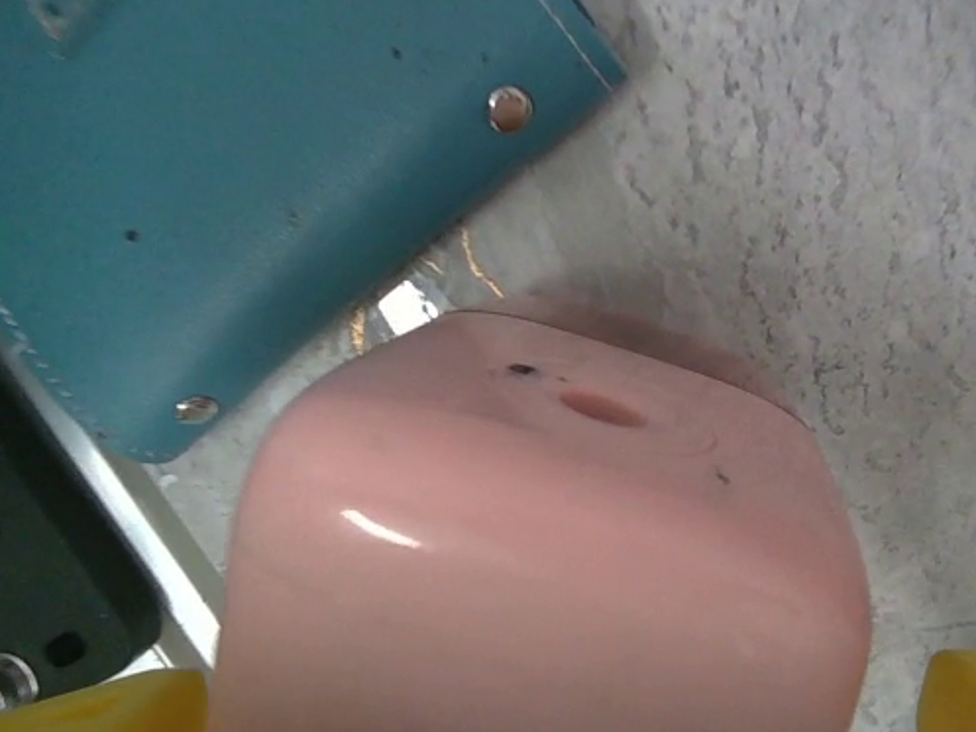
Pulled directly away from the camera, would the small pink block near (x=537, y=581) lead the way ahead of the teal wallet?
no
After the wrist spins the camera half a turn around its viewing axis, where would the teal wallet be relative to the small pink block near (x=537, y=581): right or left?
right
If this image were a map with north pointing down, which of the teal wallet or the small pink block near (x=537, y=581) would lie further north?
the small pink block
If the image were flipped vertically, which would be further left, the teal wallet or the small pink block near (x=537, y=581)?
the teal wallet
Towing the small pink block near (x=537, y=581) and the teal wallet away from the lens together, is the small pink block near (x=537, y=581) the trailing one?
yes
